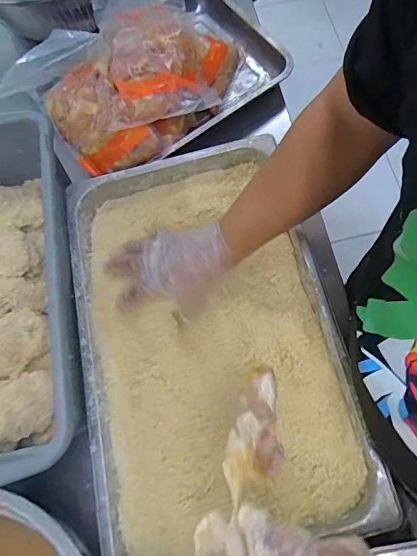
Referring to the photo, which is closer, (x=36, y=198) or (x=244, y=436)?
(x=244, y=436)

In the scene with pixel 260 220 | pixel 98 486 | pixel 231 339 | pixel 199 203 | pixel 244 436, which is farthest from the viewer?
pixel 199 203

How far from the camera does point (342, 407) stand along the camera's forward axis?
0.521m

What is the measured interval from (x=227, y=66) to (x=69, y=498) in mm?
690

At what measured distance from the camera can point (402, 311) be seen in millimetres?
305

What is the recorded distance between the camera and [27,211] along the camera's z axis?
26.05 inches

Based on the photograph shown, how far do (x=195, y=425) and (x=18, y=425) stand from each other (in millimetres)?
211

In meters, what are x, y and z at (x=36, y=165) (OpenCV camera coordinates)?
(-0.270, -0.181, 0.693)

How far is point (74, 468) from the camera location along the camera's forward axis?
0.585 meters

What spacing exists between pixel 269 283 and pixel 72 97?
1.409ft

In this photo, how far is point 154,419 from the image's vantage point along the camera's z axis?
22.60 inches

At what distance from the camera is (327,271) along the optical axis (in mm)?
606

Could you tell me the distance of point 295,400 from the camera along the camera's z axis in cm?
56.1

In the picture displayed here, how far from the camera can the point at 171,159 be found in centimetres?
63.9

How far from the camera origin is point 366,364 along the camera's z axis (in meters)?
0.355

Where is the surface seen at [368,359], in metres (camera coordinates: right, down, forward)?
(0.136, 0.068, 0.354)

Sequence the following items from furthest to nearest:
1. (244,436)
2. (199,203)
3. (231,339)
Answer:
(199,203) → (231,339) → (244,436)

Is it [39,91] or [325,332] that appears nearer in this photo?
[325,332]

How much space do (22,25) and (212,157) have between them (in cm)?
46.2

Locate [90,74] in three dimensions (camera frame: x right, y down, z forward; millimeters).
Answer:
(-185, -323, 664)

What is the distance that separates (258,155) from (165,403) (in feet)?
1.248

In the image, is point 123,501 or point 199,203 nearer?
point 123,501

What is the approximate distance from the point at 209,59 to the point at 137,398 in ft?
1.755
